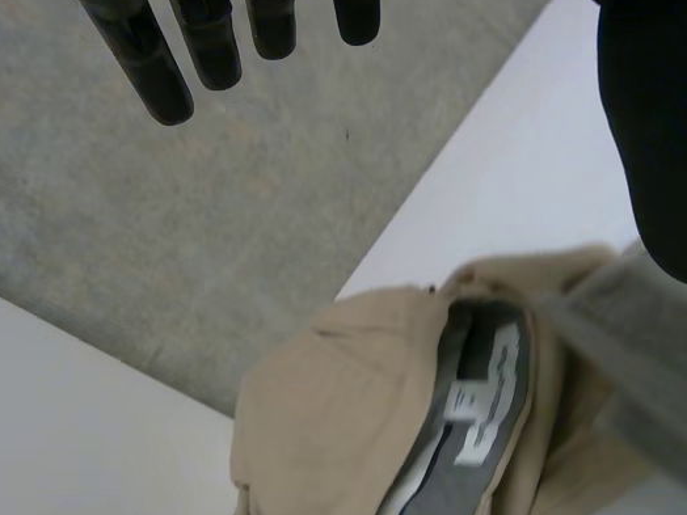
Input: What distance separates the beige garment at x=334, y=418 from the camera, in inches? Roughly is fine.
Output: 11 inches
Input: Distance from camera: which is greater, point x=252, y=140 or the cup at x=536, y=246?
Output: not in this picture
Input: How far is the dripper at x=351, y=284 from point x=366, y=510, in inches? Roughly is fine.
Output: not visible
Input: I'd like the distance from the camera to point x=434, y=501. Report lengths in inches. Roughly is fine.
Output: 8 inches
